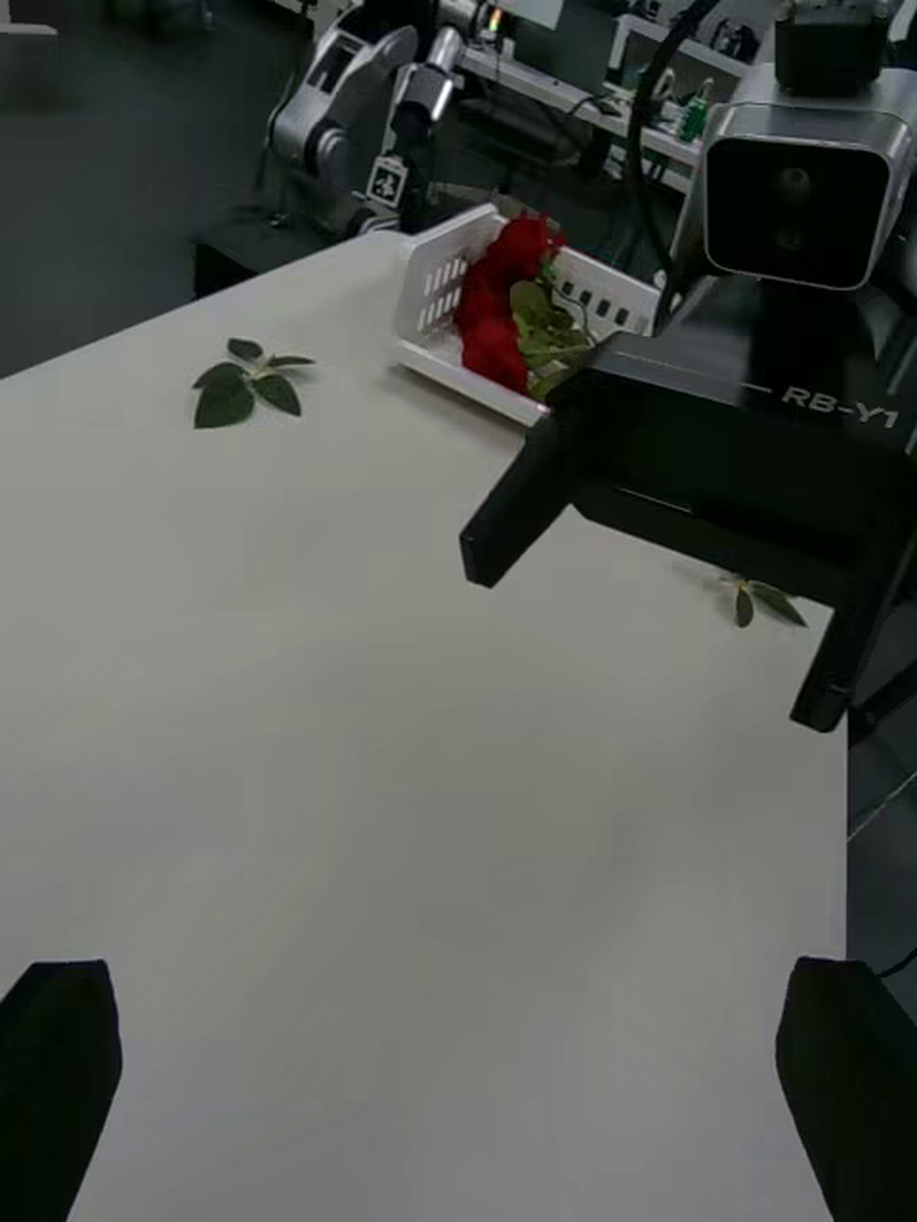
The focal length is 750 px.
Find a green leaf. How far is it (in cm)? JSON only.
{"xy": [214, 405], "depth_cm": 64.4}
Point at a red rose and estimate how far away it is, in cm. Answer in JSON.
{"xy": [495, 350], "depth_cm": 74.3}
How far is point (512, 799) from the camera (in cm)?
46.1
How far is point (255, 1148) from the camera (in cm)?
30.4
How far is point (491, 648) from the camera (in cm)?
54.6
